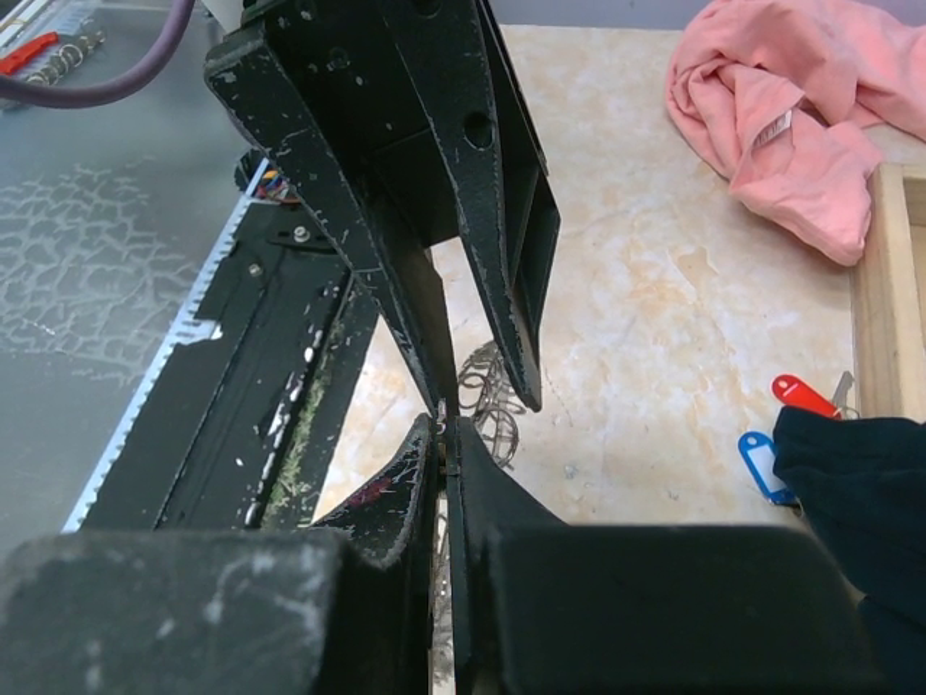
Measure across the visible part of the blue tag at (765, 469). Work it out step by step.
Actual size ≈ 4.9 cm
Edge pixels: (750, 432), (780, 504)
Size in the image = √((780 − 750)² + (504 − 432)²) = 78 px
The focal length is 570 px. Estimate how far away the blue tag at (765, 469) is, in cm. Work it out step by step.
Depth = focal length × actual size ÷ size in the image = 570 × 4.9 ÷ 78 = 35.8 cm
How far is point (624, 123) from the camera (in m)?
0.55
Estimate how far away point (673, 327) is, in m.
0.43
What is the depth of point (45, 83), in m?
0.65
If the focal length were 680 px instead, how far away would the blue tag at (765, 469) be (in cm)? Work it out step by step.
Depth = focal length × actual size ÷ size in the image = 680 × 4.9 ÷ 78 = 42.7 cm
